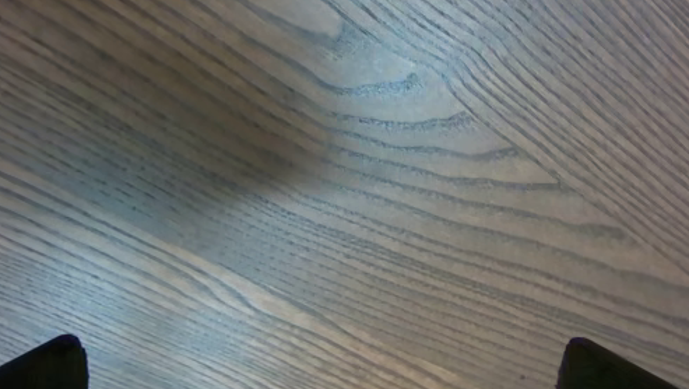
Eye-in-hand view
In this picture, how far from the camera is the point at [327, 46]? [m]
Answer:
About 0.188m.
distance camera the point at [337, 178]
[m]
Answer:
About 0.210m.
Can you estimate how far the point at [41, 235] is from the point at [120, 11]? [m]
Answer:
About 0.104m.
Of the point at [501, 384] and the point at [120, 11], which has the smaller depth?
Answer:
The point at [120, 11].
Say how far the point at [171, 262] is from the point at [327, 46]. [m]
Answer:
About 0.121m.
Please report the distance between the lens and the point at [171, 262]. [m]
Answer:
About 0.209m.
